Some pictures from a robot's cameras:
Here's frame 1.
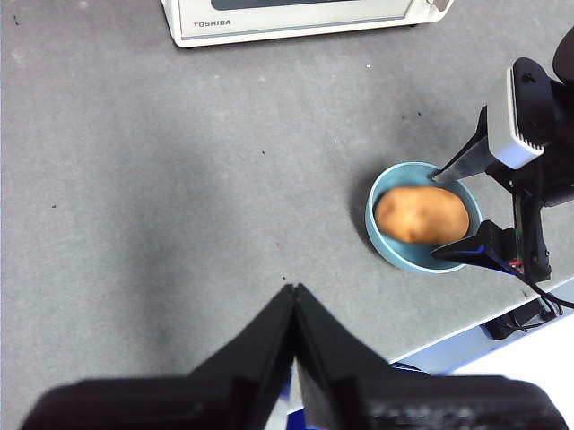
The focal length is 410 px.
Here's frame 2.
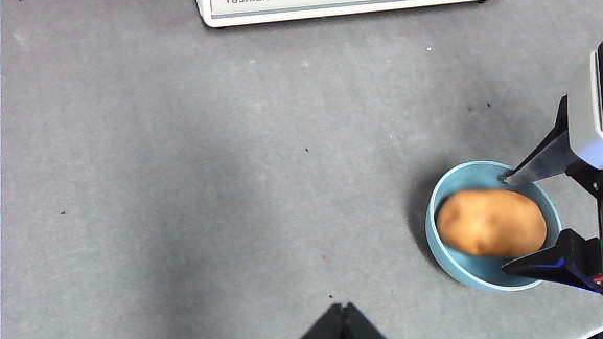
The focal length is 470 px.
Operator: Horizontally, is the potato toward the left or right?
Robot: right
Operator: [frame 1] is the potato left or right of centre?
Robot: right
